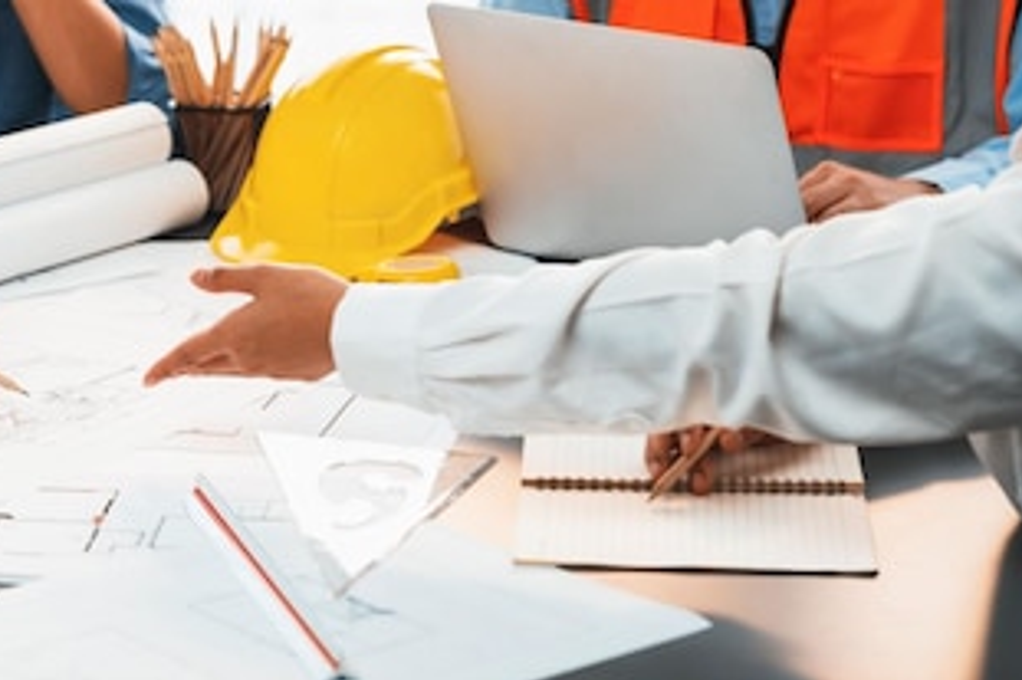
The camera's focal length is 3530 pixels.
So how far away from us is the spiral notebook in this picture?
2.3 m

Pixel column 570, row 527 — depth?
2.3 m

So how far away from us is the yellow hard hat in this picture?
3.2 m

